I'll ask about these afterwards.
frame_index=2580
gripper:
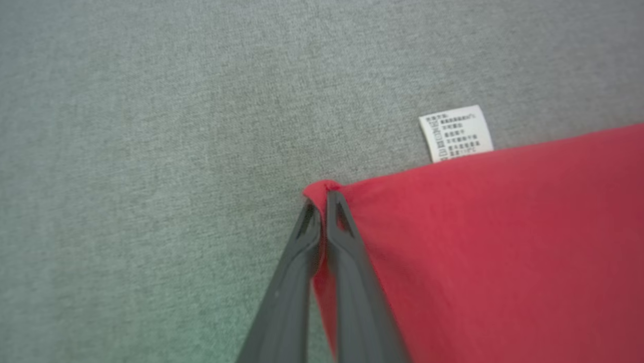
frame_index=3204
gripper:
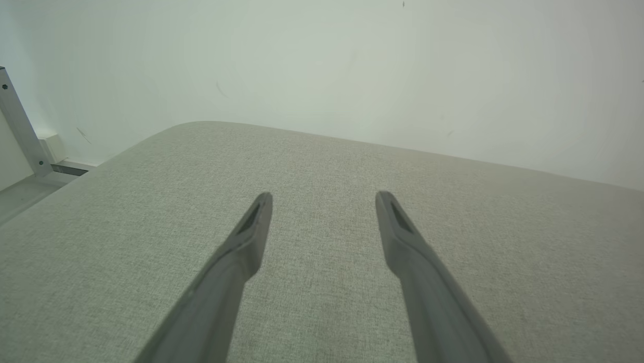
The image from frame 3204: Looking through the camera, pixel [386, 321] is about 18 cm away.
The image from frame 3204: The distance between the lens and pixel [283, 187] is 30 cm.
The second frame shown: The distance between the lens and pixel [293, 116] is 64 cm.
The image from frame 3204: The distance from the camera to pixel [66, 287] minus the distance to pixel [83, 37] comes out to -41 cm.
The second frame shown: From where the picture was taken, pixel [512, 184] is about 38 cm away.
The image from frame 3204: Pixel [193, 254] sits 21 cm from the camera.
